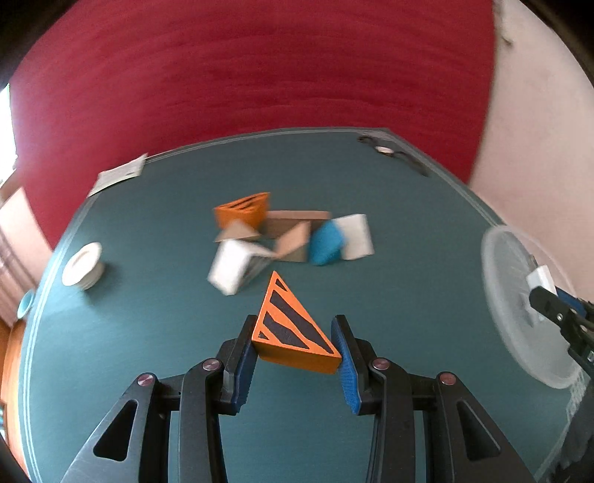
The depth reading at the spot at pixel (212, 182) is 0.323 metres.
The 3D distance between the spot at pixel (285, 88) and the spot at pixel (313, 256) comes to 0.456 metres.
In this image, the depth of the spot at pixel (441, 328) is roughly 0.166 metres.
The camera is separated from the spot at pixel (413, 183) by 0.327 metres.
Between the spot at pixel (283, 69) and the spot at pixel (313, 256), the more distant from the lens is the spot at pixel (283, 69).
